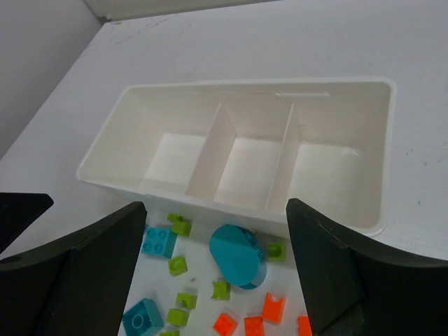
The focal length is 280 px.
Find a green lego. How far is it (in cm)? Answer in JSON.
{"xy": [178, 264], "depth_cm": 30.9}
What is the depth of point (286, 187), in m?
0.297
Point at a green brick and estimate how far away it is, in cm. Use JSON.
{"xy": [221, 287], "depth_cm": 27.6}
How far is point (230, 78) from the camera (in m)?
0.439
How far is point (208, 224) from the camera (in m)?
0.328
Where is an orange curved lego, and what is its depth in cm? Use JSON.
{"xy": [273, 309], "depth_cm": 24.7}
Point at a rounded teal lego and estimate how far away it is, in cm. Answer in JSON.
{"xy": [236, 253], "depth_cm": 26.6}
